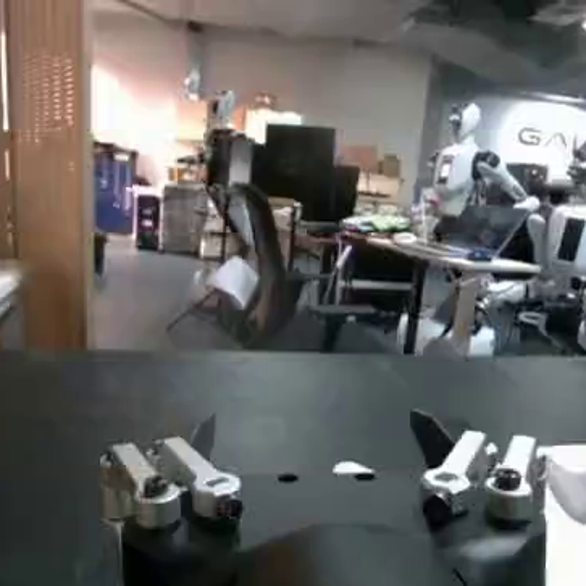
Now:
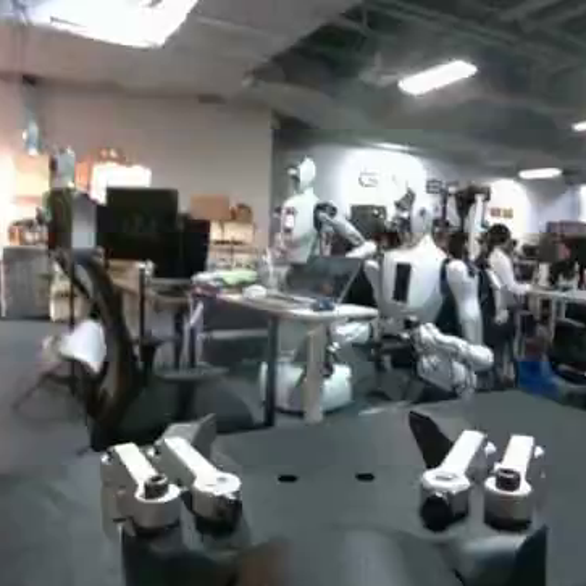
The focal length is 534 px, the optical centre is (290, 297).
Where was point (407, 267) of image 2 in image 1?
[580, 223]
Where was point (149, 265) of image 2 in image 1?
[299, 205]
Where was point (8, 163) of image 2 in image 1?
[171, 108]
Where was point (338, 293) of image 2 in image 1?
[496, 245]
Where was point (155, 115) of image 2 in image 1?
[311, 61]
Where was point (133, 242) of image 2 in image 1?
[285, 183]
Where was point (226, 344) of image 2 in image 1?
[366, 294]
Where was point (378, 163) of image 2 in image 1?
[544, 119]
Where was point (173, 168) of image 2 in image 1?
[325, 115]
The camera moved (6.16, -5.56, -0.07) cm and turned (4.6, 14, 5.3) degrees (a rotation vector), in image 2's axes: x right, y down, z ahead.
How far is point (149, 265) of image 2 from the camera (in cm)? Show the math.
Same point in image 1: (299, 205)
Lens distortion: small
Corrected for the turn = (299, 205) rotated by (-4.6, -14, -5.3) degrees = (160, 253)
Parallax in y = 253 - 265 = -12 px
Pixels from centre = 253 - 297 = -44 px
Depth = (focal length * move down - pixels from centre * move ahead) / parallax = (534 * (-5.56) - (-44) * (-0.07)) / (-12) = (-2969.04 - 3.08) / (-12) = -2972.12 / (-12) = 247.7 cm
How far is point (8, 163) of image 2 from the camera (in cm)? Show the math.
Same point in image 1: (171, 108)
Lens distortion: small
Corrected for the turn = (171, 108) rotated by (-4.6, -14, -5.3) degrees = (11, 159)
Parallax in y = 159 - 163 = -4 px, too small to triangulate
Depth by eye: about 555.5 cm
